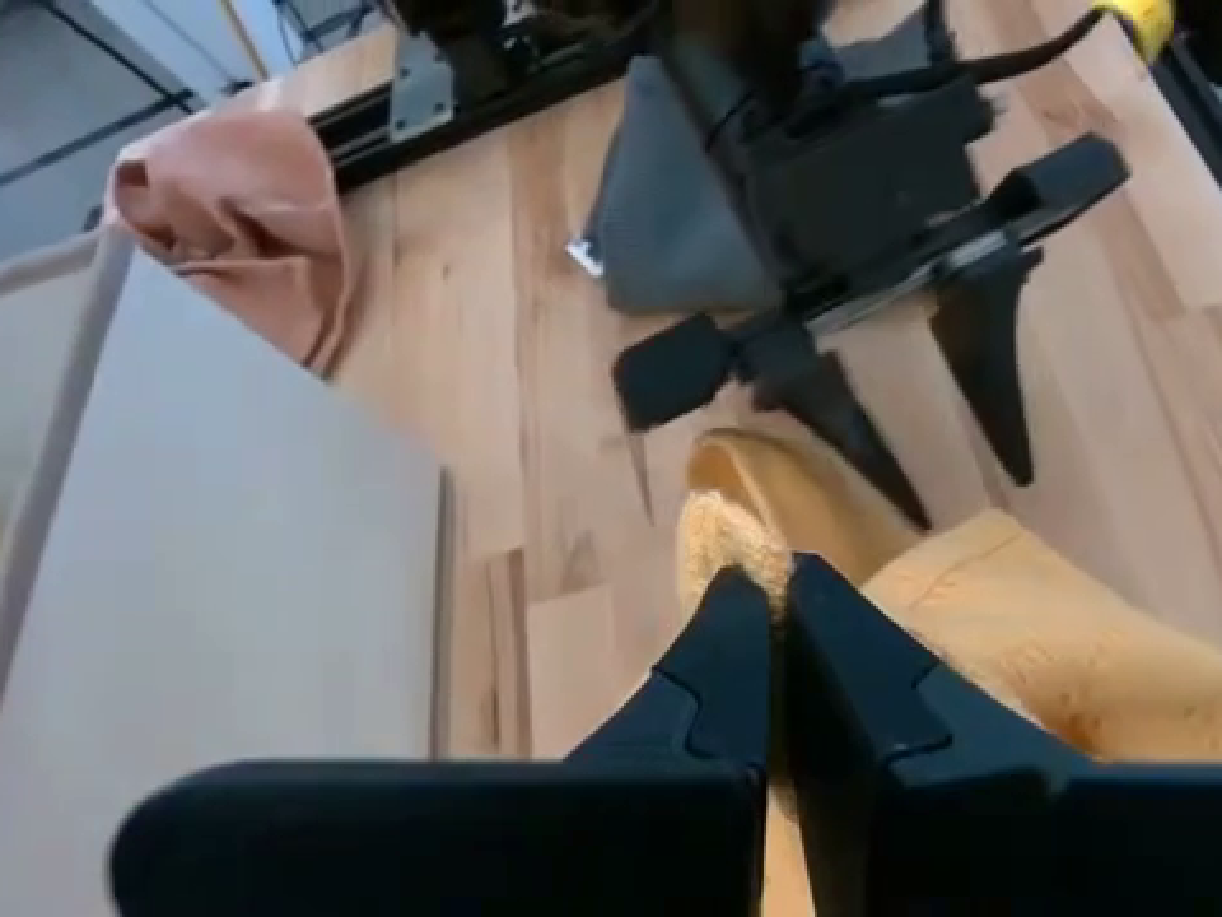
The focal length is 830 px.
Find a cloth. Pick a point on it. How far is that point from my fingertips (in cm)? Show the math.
Where the fingertips would meet: at (768, 610), depth ~ 11.0 cm
Cloth: at (222, 199), depth ~ 50.6 cm
Forward = object depth - fingertip depth = 50.6 - 11.0 = 39.6 cm
Right of the fingertips ~ -30.1 cm
Down from the fingertips ~ -18.4 cm
Total distance = sqrt(forward**2 + right**2 + down**2) = sqrt(39.6**2 + (-30.1)**2 + (-18.4)**2) = 53.0 cm
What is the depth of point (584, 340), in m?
0.466
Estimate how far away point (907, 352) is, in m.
0.405
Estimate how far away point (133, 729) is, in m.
0.244
